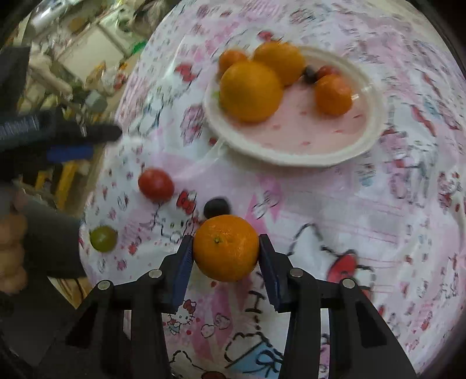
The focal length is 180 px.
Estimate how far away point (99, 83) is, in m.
1.207
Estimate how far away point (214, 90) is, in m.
0.182
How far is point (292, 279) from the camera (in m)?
0.072
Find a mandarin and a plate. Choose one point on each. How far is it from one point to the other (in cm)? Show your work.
Mandarin: at (226, 248), depth ≈ 10.1 cm
Plate: at (291, 157), depth ≈ 13.0 cm
Difference across the image ≈ 7.8 cm
Depth difference = 13.0 - 10.1 = 2.9 cm
Straight-line distance = sqrt(difference across the image^2 + depth difference^2) = sqrt(7.8^2 + 2.9^2) = 8.3 cm
